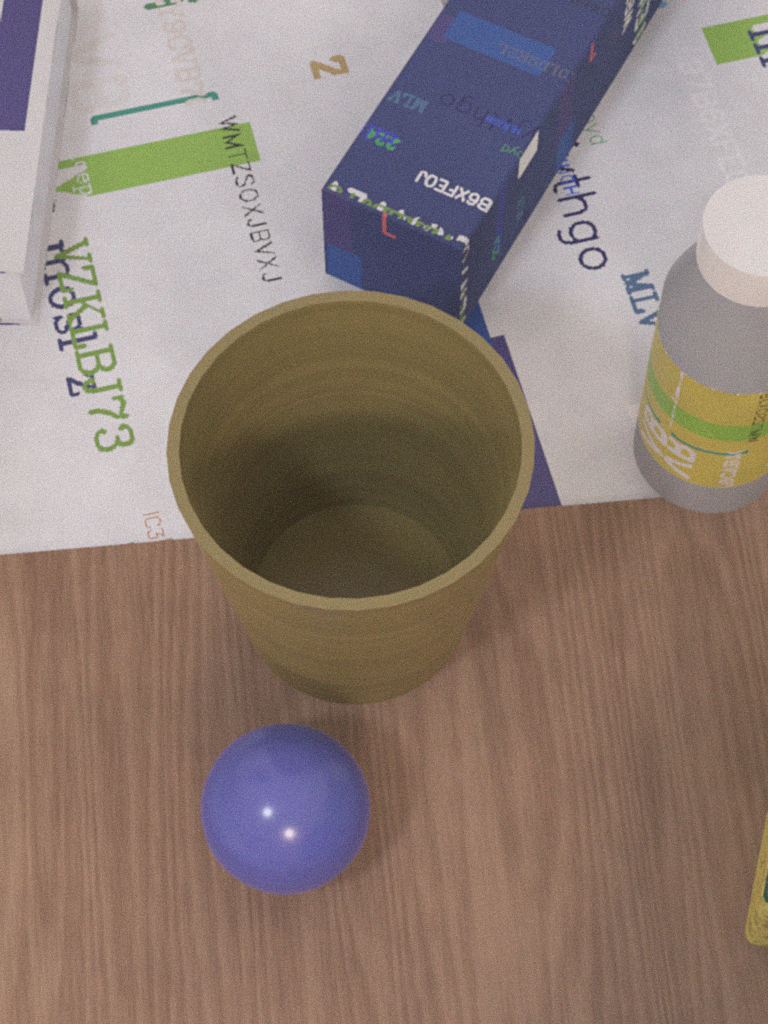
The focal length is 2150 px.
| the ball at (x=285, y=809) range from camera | 521 mm |
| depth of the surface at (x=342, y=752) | 537 mm |
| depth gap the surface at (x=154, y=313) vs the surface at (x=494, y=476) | 94 mm |
